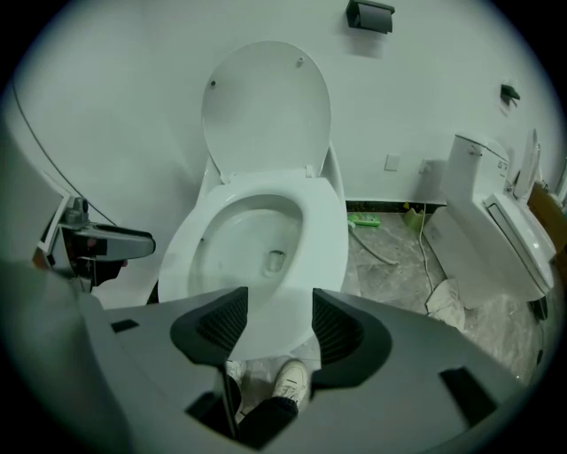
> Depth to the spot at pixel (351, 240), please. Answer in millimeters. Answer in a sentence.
Relative to the camera, the spot at pixel (351, 240) sits at a depth of 685 mm.
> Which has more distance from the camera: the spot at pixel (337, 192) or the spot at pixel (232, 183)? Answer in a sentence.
Between the spot at pixel (232, 183) and the spot at pixel (337, 192), the one lying at greater depth is the spot at pixel (232, 183).
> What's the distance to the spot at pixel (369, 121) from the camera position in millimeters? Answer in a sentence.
Relative to the camera, the spot at pixel (369, 121) sits at a depth of 469 mm.
